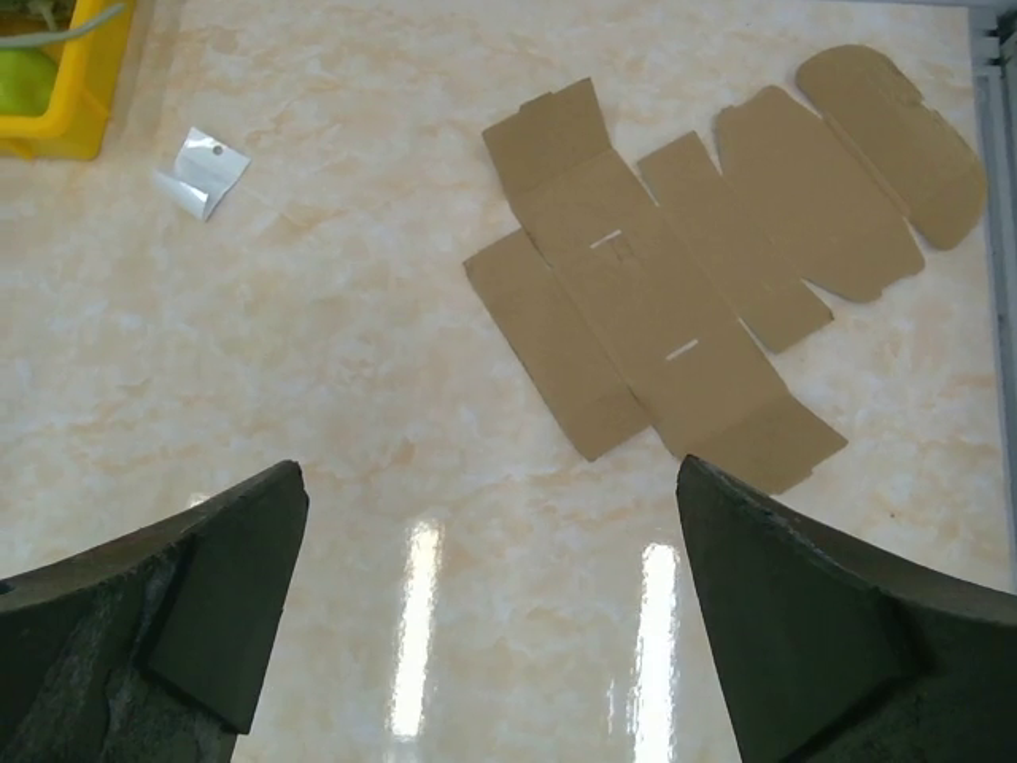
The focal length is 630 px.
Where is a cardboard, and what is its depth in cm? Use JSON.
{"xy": [906, 143], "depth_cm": 48.8}
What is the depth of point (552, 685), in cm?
41.5
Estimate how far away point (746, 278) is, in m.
0.47
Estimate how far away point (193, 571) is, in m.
0.09
